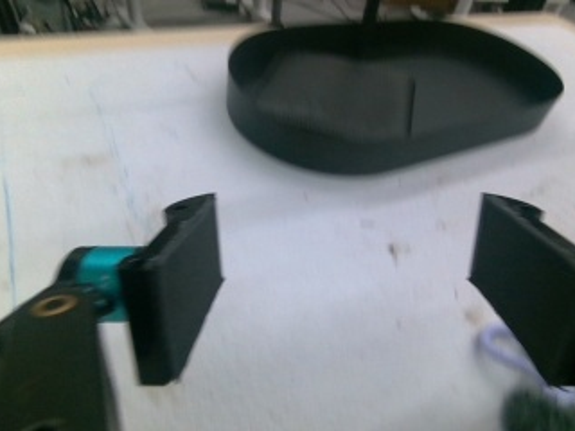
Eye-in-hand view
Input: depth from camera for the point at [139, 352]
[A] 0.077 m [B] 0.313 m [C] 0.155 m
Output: A
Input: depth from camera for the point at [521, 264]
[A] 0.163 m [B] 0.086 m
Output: B
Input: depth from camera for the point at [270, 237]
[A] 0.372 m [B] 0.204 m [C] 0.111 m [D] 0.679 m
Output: B
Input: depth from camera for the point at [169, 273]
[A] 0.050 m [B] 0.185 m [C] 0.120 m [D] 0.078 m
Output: D
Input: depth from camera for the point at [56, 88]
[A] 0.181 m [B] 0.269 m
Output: B
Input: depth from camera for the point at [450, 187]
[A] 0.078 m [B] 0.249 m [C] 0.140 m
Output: B
